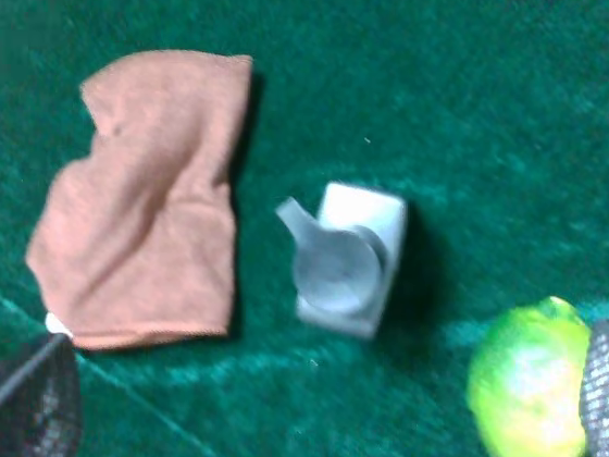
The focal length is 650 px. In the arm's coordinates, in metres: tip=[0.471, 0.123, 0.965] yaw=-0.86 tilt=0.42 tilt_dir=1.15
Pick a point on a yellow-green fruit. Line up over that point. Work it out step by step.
Yellow-green fruit: at (527, 366)
Spot straight below the gripper: (377, 288)
Error right in the image ≈ 0.061 m
Error up in the image ≈ -0.044 m
Image right, in the arm's axes = (cos(yaw), sin(yaw)) = (cos(-0.86), sin(-0.86)) = (0.652, -0.758)
Image up, in the arm's axes = (-sin(yaw), cos(yaw)) = (0.758, 0.652)
Move = error right · image right + error up · image up = 0.061 · (0.652, -0.758) + (-0.044) · (0.758, 0.652) = (0.006, -0.075) m
New position = tip + move = (0.471, 0.123) + (0.006, -0.075) = (0.477, 0.048) m
Length of the move = √(0.006² + (-0.075)²) = 0.075 m
Already lined up (within 0.02 m)? 0.075 ≥ 0.02, so no
